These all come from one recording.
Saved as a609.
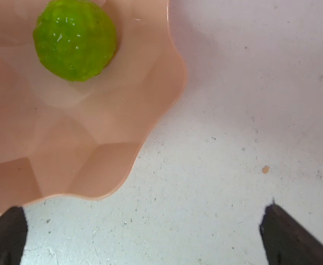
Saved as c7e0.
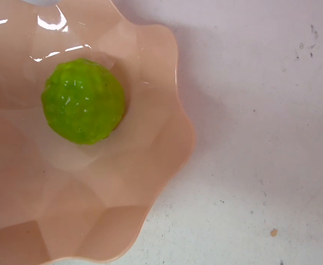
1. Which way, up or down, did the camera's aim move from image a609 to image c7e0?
Up.
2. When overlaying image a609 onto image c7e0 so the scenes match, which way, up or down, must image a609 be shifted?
Down.
